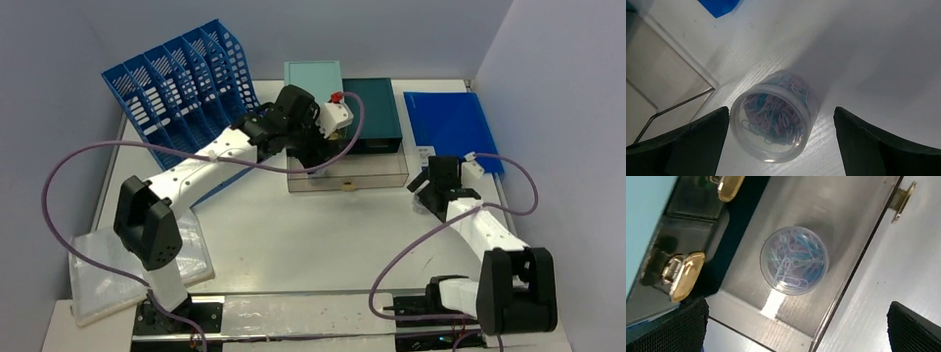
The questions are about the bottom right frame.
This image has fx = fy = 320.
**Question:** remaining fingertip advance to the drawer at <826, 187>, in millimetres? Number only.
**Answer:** 183

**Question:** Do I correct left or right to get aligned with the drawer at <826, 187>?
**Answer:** right

